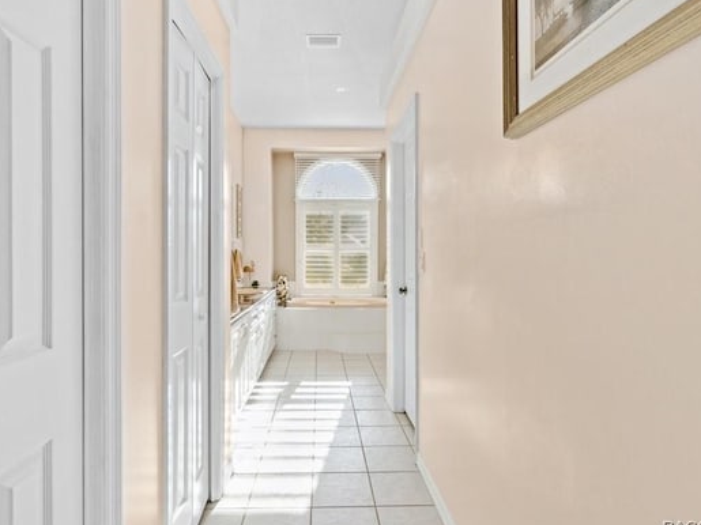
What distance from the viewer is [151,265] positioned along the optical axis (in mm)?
1524

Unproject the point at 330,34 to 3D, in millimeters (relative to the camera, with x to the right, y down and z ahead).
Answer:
(-152, -1661, 3622)

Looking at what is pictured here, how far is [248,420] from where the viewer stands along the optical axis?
12.2 feet

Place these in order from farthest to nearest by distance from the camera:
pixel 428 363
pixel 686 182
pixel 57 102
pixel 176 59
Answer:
1. pixel 428 363
2. pixel 176 59
3. pixel 57 102
4. pixel 686 182

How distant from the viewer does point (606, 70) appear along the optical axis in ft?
3.07

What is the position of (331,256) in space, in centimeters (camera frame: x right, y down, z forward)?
(-27, -9, 704)

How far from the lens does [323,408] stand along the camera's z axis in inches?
159

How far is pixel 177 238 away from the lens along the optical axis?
187cm

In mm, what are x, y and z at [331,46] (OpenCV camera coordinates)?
(-151, -1666, 3841)

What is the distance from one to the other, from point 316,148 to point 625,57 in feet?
19.7

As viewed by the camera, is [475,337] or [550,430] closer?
[550,430]

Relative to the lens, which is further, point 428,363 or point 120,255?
point 428,363

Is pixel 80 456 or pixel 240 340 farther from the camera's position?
pixel 240 340

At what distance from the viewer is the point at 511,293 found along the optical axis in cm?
153

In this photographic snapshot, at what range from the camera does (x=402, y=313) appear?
13.2 ft

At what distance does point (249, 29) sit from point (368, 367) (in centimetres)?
361

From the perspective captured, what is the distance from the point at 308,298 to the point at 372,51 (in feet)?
12.3

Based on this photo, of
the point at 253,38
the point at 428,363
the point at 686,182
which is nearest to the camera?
the point at 686,182

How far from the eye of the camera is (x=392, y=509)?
2.46 m

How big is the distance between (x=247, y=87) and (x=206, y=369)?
3353 mm

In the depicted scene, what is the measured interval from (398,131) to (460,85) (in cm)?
168

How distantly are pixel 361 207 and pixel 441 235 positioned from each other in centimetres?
468

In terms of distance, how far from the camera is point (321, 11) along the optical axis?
3.27 metres
